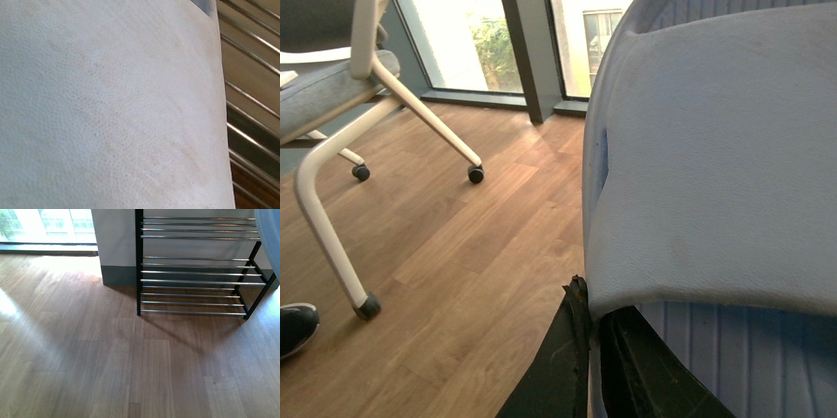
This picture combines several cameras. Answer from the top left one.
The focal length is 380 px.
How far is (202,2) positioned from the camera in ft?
0.38

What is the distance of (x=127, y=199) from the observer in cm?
6.2

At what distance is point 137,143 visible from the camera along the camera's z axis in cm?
6.7

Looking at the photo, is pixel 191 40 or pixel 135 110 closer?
pixel 135 110

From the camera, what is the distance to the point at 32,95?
67mm

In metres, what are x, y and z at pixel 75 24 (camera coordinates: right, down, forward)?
(-0.012, -0.015, 0.075)

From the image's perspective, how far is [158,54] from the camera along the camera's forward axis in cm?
8.3

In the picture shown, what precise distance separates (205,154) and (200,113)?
10 mm

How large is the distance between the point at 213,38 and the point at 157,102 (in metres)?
0.04

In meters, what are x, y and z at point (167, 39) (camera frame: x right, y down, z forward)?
(0.006, -0.015, 0.088)

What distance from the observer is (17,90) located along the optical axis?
68 millimetres

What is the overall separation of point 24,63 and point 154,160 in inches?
1.10

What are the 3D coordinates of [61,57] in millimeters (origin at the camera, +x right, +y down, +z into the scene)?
(-14, -8, 71)

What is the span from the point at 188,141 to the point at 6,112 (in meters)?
0.03

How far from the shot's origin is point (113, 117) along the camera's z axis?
0.07 meters

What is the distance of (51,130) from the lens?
0.211 ft

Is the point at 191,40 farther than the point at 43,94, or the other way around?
the point at 191,40

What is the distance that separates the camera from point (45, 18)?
0.244 ft

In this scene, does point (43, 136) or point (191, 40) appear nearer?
point (43, 136)
